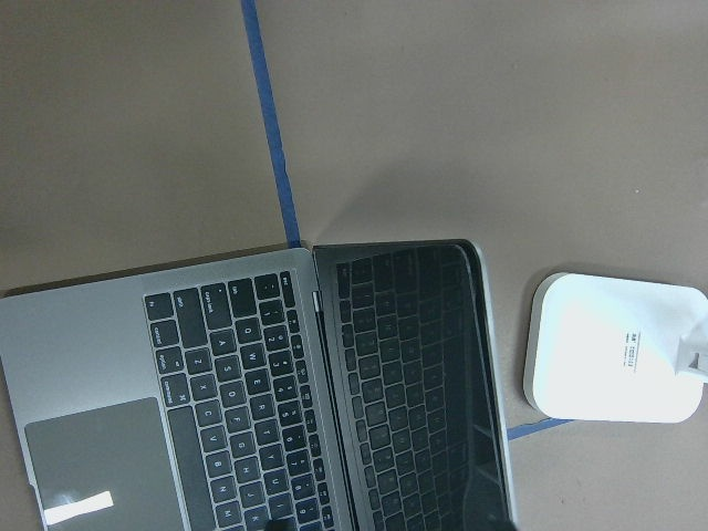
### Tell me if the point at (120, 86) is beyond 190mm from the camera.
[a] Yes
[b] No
[a] Yes

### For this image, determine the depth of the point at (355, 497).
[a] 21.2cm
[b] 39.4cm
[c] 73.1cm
[b] 39.4cm

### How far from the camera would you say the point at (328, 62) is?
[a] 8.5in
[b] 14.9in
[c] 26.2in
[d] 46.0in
[b] 14.9in

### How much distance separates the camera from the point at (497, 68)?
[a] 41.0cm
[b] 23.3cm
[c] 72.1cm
[a] 41.0cm

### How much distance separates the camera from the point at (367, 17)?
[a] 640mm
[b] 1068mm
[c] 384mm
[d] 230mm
[c] 384mm

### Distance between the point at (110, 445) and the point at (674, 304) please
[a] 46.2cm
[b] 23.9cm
[a] 46.2cm

